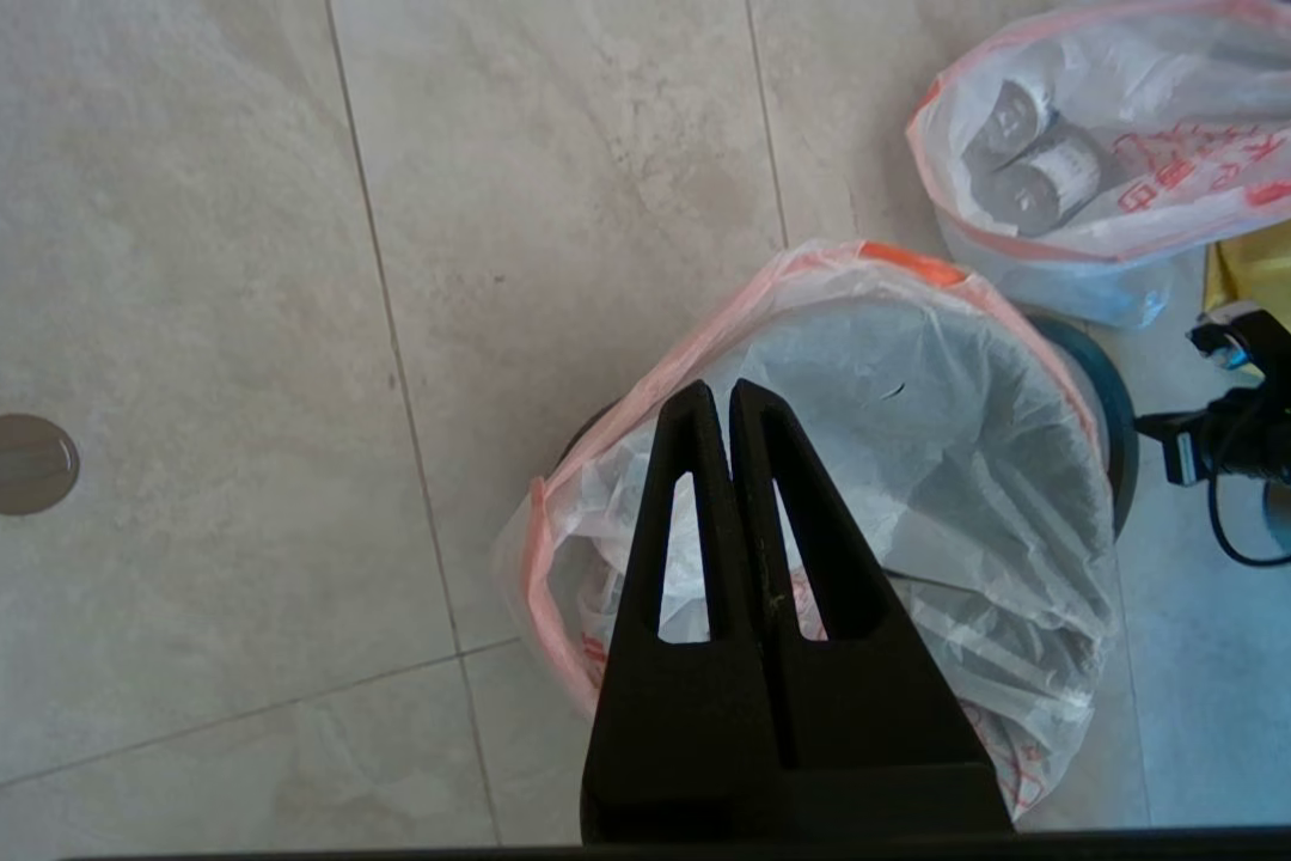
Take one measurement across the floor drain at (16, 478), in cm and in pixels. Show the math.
Actual size ≈ 6.0 cm
Opposite edges: (16, 414), (16, 514)
Size in the image = 514 − 414 = 100 px
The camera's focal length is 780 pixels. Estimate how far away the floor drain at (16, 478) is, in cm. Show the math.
Depth = focal length × actual size ÷ size in the image = 780 × 6.0 ÷ 100 = 46.8 cm
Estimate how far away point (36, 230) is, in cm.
46.0
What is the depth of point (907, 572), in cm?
41.2
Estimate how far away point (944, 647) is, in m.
0.398
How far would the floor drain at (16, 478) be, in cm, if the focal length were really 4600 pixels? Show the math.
Depth = focal length × actual size ÷ size in the image = 4600 × 6.0 ÷ 100 = 276.0 cm
